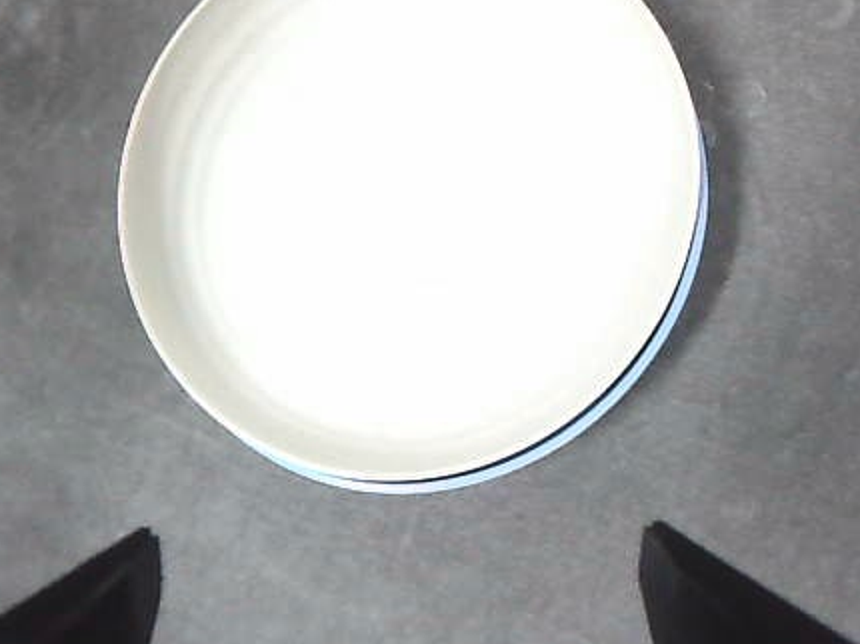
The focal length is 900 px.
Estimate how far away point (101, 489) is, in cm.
35.5
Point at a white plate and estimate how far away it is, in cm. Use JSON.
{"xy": [415, 193], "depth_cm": 34.1}
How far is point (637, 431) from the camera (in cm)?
30.5
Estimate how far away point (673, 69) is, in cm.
29.7
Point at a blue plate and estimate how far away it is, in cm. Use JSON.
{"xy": [685, 291], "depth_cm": 28.9}
